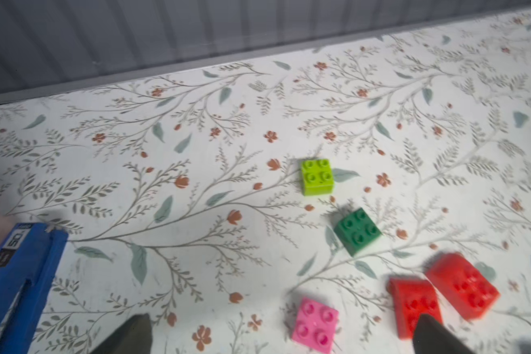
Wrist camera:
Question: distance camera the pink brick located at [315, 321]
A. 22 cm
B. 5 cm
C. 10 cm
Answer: A.

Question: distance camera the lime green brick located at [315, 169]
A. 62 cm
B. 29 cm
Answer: B.

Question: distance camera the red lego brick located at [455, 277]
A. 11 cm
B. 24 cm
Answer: B.

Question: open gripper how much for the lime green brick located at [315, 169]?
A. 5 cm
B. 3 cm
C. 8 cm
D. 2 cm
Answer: B.

